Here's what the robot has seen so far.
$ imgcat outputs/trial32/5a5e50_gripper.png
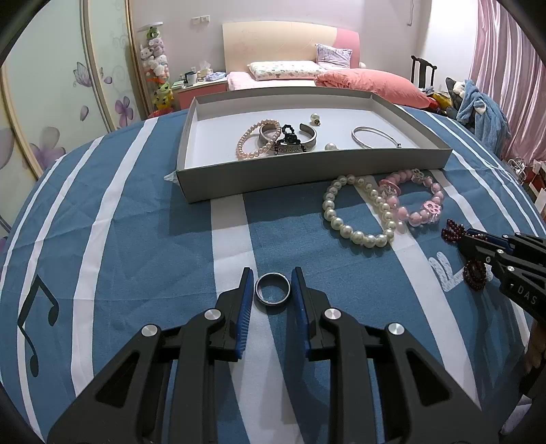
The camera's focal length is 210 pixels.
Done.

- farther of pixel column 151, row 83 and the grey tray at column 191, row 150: Pixel column 151, row 83
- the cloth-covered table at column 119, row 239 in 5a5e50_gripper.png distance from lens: 146 millimetres
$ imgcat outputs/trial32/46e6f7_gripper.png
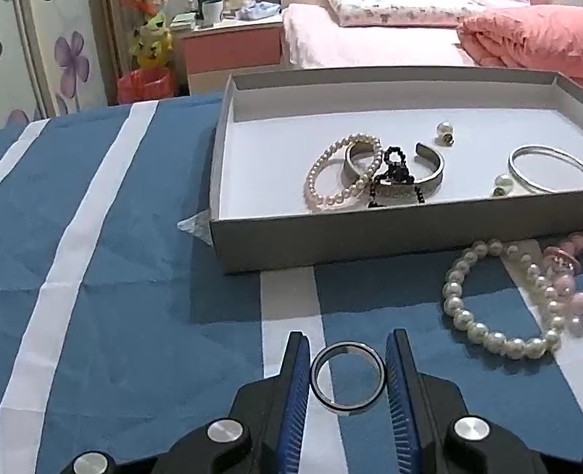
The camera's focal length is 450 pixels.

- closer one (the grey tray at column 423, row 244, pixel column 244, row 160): The grey tray at column 423, row 244
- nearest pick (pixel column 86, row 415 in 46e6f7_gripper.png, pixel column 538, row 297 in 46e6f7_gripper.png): Pixel column 86, row 415 in 46e6f7_gripper.png
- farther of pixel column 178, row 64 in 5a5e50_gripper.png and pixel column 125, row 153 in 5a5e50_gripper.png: Pixel column 178, row 64 in 5a5e50_gripper.png
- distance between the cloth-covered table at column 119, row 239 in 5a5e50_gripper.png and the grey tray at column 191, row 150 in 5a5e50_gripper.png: 125 millimetres
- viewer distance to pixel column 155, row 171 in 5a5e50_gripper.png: 203 millimetres
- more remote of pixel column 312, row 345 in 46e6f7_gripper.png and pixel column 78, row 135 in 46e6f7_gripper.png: Pixel column 78, row 135 in 46e6f7_gripper.png
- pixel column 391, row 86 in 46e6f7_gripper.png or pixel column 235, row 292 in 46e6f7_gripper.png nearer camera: Pixel column 235, row 292 in 46e6f7_gripper.png
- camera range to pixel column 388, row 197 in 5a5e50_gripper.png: 167 millimetres
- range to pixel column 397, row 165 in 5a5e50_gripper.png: 192 millimetres
